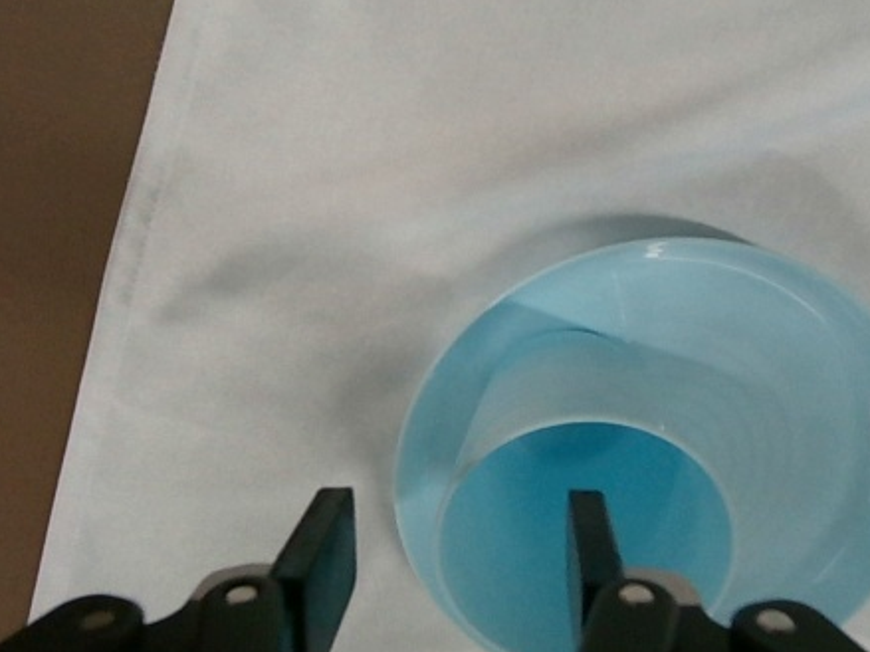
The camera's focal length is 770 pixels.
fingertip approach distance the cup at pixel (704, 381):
11 cm
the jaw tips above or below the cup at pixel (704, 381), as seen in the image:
below
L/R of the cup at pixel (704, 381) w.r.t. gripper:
right
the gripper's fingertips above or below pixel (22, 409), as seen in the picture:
below
